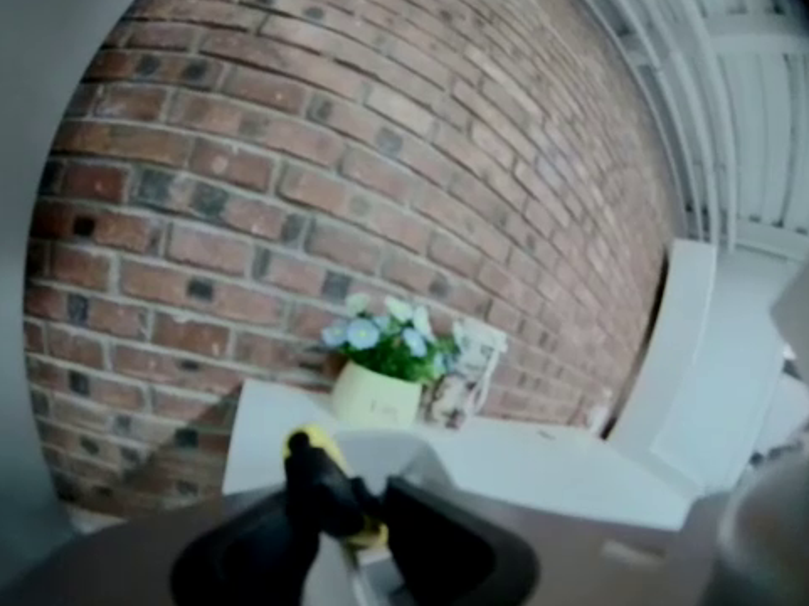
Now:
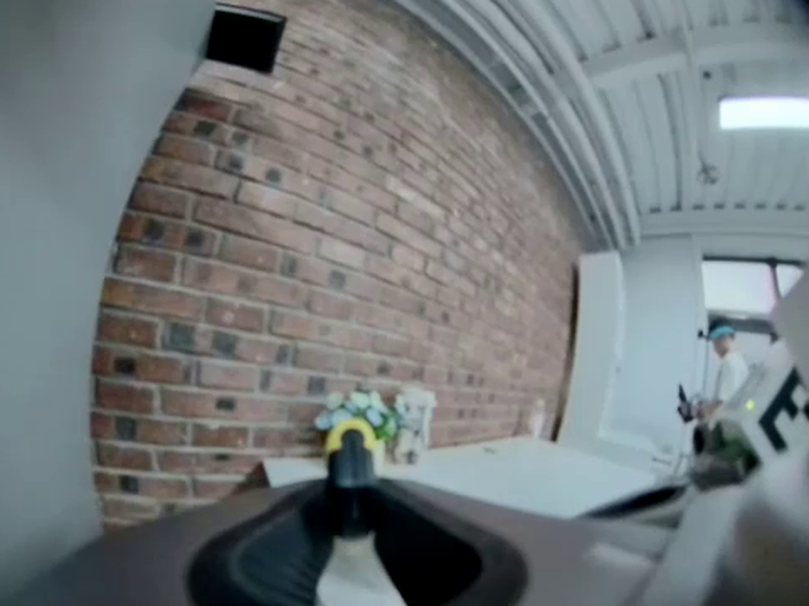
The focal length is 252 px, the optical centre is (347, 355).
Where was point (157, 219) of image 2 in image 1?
[154, 54]
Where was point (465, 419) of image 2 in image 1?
[524, 389]
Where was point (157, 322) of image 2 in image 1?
[128, 169]
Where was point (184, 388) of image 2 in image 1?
[148, 259]
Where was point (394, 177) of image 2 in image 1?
[479, 50]
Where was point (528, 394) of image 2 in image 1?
[595, 381]
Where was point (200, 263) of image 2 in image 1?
[197, 97]
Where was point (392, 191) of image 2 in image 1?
[476, 63]
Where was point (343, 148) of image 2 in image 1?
[414, 5]
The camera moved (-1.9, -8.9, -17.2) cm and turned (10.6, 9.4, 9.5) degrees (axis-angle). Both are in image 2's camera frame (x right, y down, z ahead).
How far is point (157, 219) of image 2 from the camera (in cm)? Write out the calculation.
Match in image 1: (154, 54)
Lens distortion: too large to triangulate
Depth by eye ≈ 34.9 cm
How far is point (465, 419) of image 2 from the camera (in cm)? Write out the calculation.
Match in image 1: (524, 389)
Lens distortion: too large to triangulate
Depth by eye ≈ 81.1 cm
